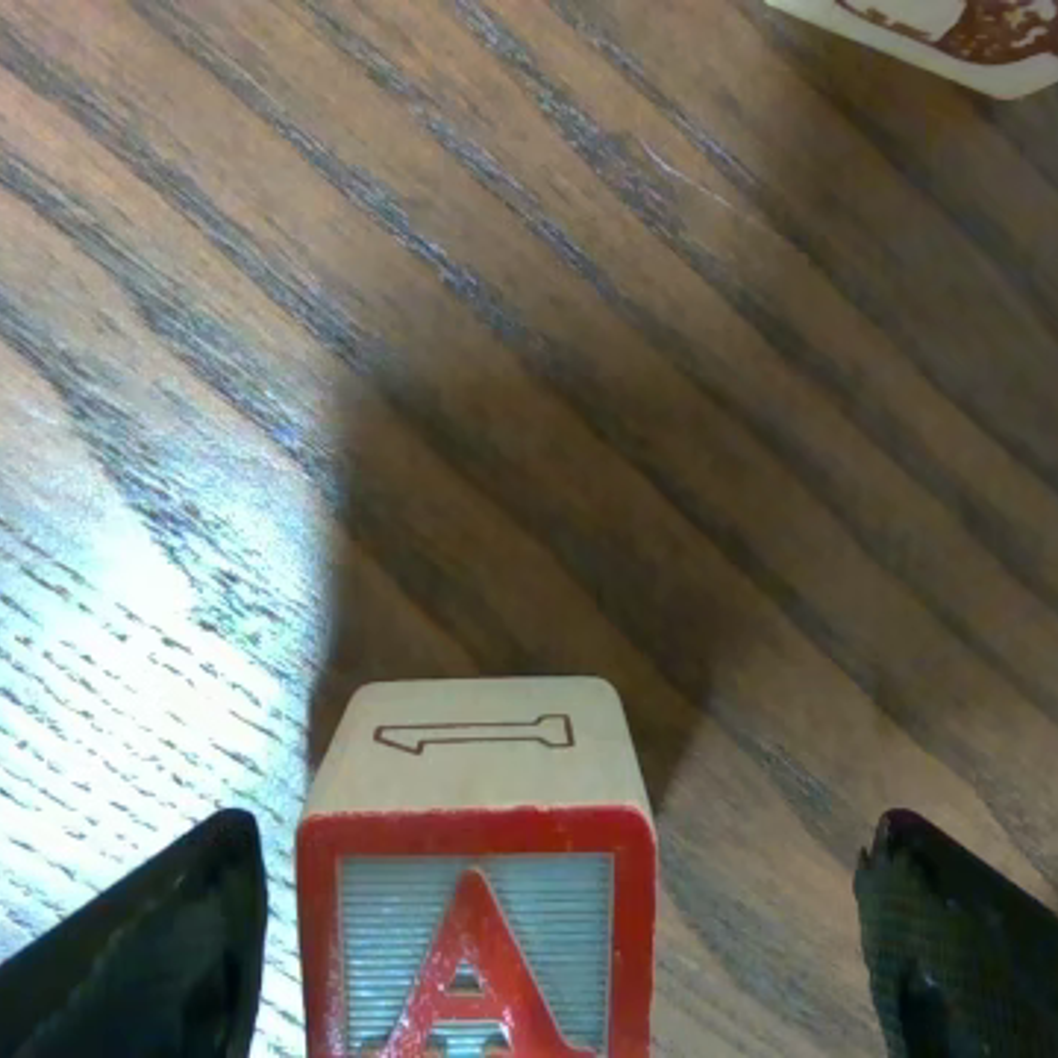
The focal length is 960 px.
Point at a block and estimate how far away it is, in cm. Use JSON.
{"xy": [474, 839], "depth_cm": 7.7}
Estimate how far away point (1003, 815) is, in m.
0.11
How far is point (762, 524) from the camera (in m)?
0.10
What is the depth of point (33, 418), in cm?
9.9
